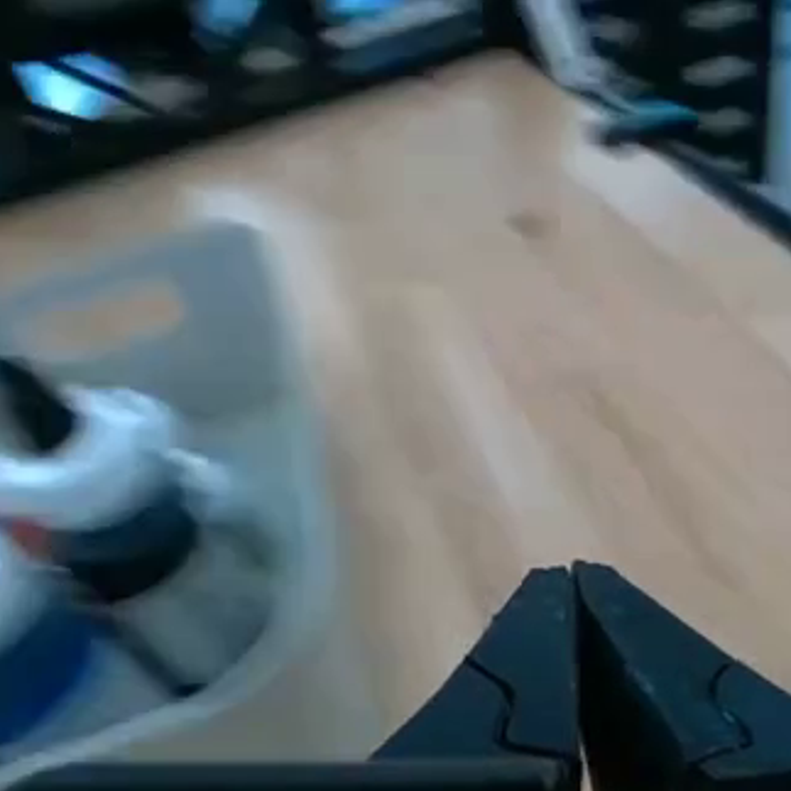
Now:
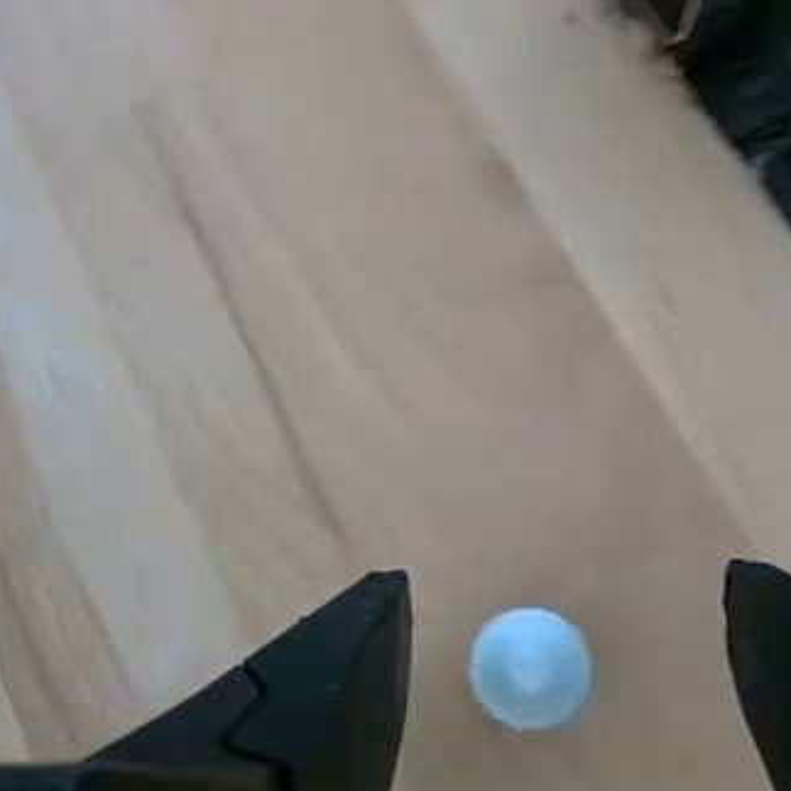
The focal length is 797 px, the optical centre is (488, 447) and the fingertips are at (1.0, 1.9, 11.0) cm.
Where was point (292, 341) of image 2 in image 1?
[688, 486]
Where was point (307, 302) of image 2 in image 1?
[696, 466]
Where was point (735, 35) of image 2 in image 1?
out of view
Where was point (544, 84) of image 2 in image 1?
out of view
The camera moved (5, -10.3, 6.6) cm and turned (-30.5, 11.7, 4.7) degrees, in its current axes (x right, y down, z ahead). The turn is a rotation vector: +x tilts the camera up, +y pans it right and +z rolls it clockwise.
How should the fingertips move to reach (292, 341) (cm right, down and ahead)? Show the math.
Same point in image 1: (688, 486)
Lens distortion: small
Without the rotation = (688, 486) rotated by (30.5, -11.7, -4.7) degrees = (516, 21)
Parallax in y = 21 − 341 = -320 px
Pixels from centre = 21 − 447 = -426 px
Depth = (focal length × move down − pixels from centre × move ahead) / parallax = (797 × (-10.3) − (-426) × 6.6) / (-320) = (-8209.1 − (-2811.6)) / (-320) = -5397.5 / (-320) = 16.9 cm
Right of the camera = (x − centre x) × depth / focal length = (292 − 488) × 16.9 / 797 = -4.2 cm
Down from the camera = (y − centre y) × depth / focal length = (341 − 447) × 16.9 / 797 = -2.2 cm
From the fingertips = (right, down, depth) − fingertips = (-4.2, -2.2, 16.9) − (1.0, 1.9, 11.0) = (-5.2, -4.1, 5.9) cm
Would the fingertips close on that exact spot? no
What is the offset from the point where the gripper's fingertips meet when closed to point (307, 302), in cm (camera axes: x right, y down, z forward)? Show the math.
Same point in image 1: (696, 466)
Lens distortion: small
Without the rotation = (696, 466) rotated by (30.5, -11.7, -4.7) degrees = (524, -4)
Parallax in y = -4 − 302 = -306 px
Pixels from centre = -4 − 447 = -451 px
Depth = (focal length × move down − pixels from centre × move ahead) / parallax = (797 × (-10.3) − (-451) × 6.6) / (-306) = (-8209.1 − (-2976.6)) / (-306) = -5232.5 / (-306) = 17.1 cm
Right of the camera = (x − centre x) × depth / focal length = (307 − 488) × 17.1 / 797 = -3.9 cm
Down from the camera = (y − centre y) × depth / focal length = (302 − 447) × 17.1 / 797 = -3.1 cm
From the fingertips = (right, down, depth) − fingertips = (-3.9, -3.1, 17.1) − (1.0, 1.9, 11.0) = (-4.9, -5.0, 6.1) cm
Would the fingertips close on that exact spot? no
